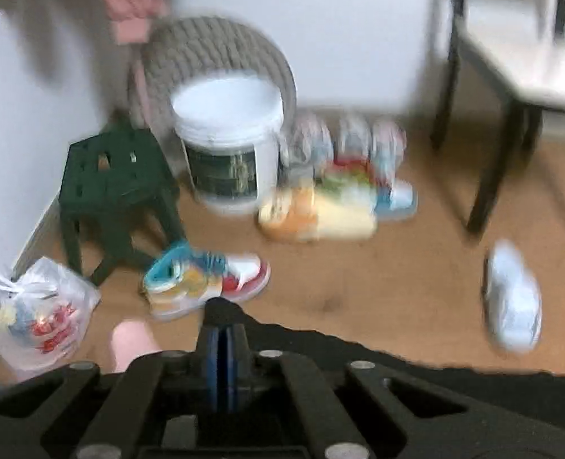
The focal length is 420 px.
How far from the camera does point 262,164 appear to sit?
865 mm

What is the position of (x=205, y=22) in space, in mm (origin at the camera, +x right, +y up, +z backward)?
(-194, 558, -1025)

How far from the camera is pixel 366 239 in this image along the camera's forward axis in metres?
0.89

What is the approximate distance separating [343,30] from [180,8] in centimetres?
45.6

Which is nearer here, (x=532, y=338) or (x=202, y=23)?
(x=532, y=338)

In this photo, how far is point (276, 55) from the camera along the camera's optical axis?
3.653 ft

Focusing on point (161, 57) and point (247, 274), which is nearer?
point (247, 274)

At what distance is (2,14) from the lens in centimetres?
62.6

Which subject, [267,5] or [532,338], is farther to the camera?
[267,5]

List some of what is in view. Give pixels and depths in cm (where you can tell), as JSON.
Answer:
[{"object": "chair", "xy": [522, 68], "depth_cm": 69.0}, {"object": "plastic bag", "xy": [44, 312]}, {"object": "green stool", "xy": [115, 181], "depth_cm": 72.0}, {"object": "white bucket", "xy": [228, 148], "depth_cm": 80.6}]

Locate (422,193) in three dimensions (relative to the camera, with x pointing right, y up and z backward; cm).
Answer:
(35.1, 8.9, -100.8)

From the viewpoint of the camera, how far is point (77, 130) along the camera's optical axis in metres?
0.99

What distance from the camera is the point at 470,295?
79.2 cm

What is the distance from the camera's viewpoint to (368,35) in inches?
42.77

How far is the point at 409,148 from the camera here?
3.742 feet

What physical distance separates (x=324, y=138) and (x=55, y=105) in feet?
2.20

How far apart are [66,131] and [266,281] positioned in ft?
2.08

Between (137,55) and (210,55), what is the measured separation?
8.00 inches
